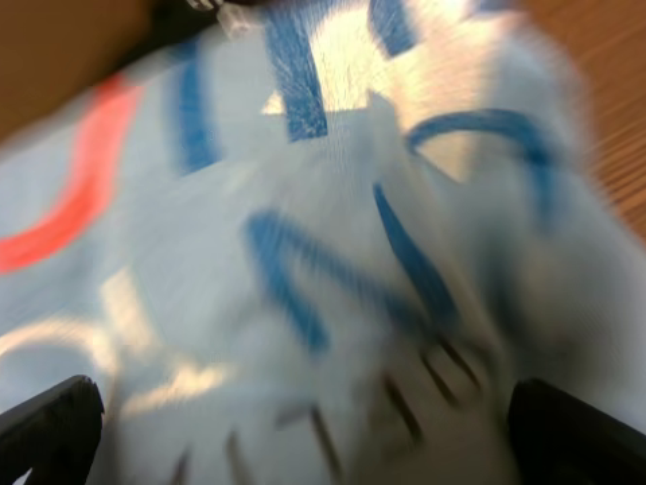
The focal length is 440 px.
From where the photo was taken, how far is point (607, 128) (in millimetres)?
241

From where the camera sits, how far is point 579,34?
255mm

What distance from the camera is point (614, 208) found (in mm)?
232

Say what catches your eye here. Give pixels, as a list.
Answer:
- T-shirt (322, 271)

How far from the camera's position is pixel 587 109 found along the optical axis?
0.800 ft

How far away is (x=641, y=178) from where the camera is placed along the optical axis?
23.4 cm

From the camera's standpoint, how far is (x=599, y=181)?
0.235 meters

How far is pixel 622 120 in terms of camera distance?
0.791 feet

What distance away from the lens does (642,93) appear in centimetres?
24.3
